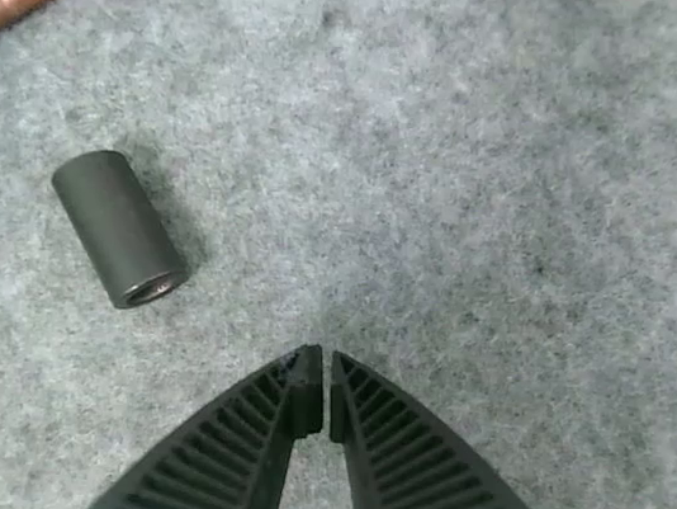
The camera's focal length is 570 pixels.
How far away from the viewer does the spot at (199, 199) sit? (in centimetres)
14.7 centimetres.
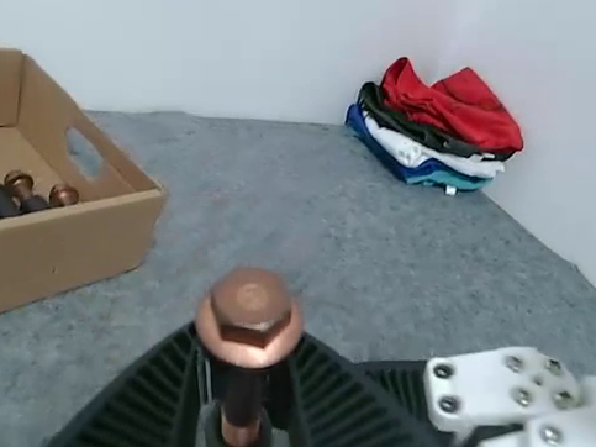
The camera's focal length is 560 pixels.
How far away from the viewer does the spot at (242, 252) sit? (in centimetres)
44.9 centimetres.
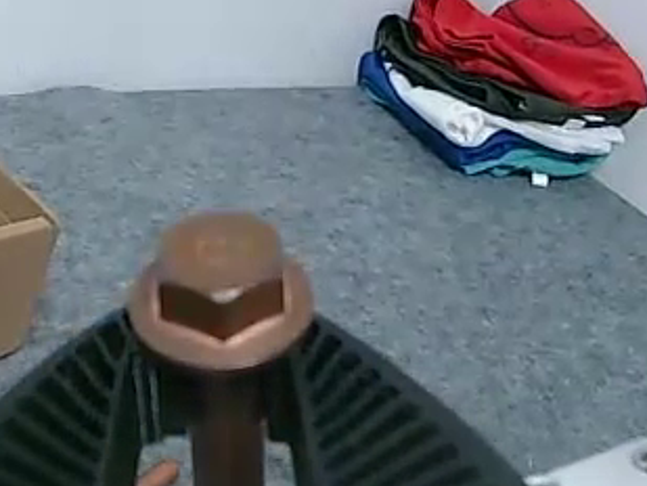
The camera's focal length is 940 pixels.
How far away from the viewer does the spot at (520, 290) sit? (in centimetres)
58.9 centimetres.
